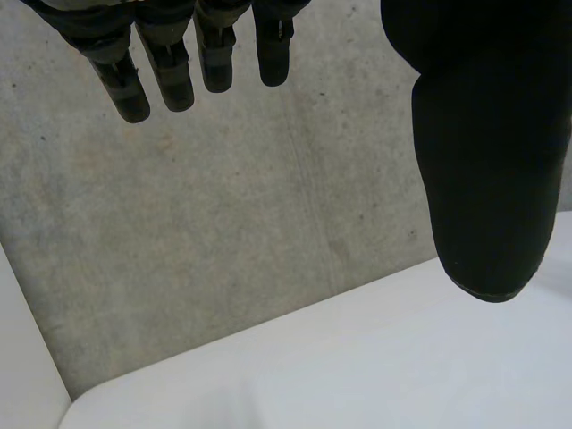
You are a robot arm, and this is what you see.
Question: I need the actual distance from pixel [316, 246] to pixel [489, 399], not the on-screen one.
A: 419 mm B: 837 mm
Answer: A

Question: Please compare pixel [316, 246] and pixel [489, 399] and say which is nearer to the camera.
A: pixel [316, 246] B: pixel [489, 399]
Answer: B

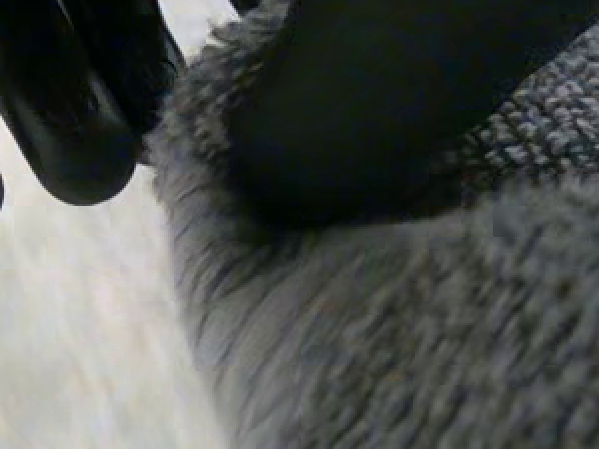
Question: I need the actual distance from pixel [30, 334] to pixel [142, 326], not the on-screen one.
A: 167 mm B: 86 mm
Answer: B

